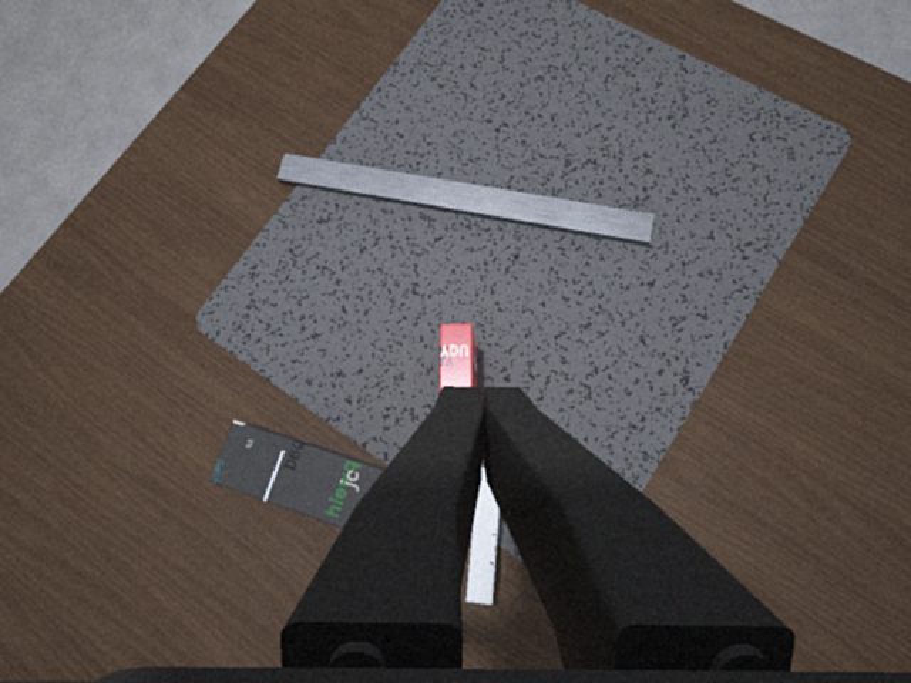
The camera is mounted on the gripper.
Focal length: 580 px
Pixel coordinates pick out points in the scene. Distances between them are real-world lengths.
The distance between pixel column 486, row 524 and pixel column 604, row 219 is 194mm.
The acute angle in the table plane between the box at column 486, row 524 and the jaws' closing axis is 85°.
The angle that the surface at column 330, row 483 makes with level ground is 0°.
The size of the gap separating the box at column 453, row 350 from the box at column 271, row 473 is 45mm.
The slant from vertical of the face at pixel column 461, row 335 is 90°.
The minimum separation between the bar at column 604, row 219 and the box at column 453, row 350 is 83mm.
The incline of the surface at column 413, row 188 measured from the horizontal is 0°.
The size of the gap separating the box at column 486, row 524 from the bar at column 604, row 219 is 151mm.
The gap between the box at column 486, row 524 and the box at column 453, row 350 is 34mm.
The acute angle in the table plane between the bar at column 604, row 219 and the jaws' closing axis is 12°.
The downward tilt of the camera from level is 75°.
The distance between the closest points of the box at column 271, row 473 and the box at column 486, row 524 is 42mm.
